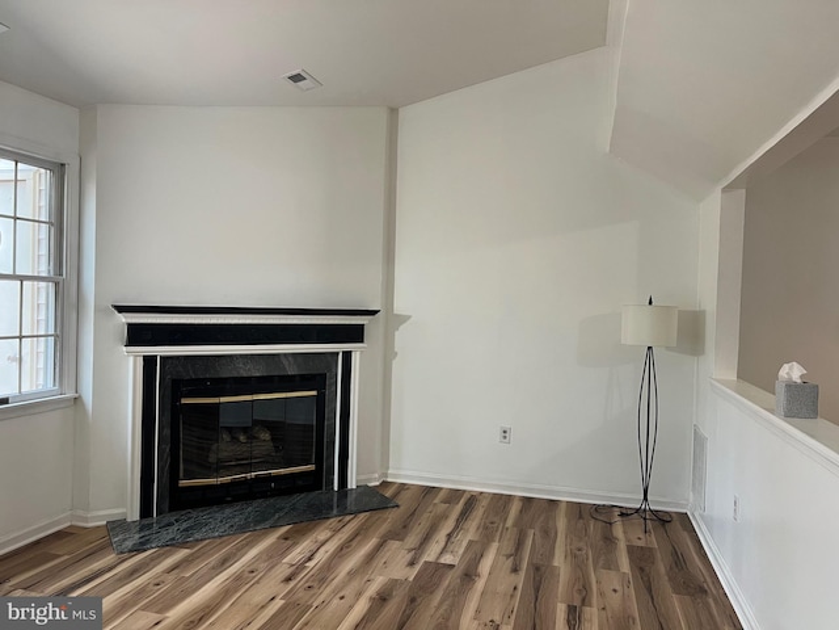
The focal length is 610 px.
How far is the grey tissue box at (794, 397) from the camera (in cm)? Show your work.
Endpoints: (775, 399), (818, 399)
True size ≈ 16.5 cm
Apparent size = 818 − 775 = 43 px
Depth = focal length × true size / apparent size = 610 × 16.5 / 43 = 234.1 cm
